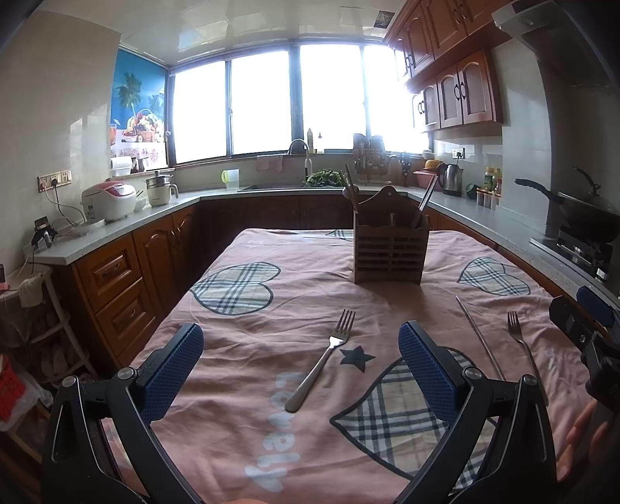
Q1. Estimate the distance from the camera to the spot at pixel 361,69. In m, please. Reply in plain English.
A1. Roughly 1.74 meters.

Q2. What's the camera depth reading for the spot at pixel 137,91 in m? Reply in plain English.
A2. The spot at pixel 137,91 sits about 1.39 meters away.

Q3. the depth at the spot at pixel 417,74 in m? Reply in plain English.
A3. I'd say 1.19 meters.

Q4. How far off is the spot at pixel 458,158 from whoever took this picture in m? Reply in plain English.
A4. Its depth is about 1.49 meters.

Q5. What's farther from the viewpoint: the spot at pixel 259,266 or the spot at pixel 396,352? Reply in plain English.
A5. My answer is the spot at pixel 259,266.

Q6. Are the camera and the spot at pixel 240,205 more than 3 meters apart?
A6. no

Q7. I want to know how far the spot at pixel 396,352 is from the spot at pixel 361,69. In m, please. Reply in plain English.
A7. Best guess: 2.45 meters.

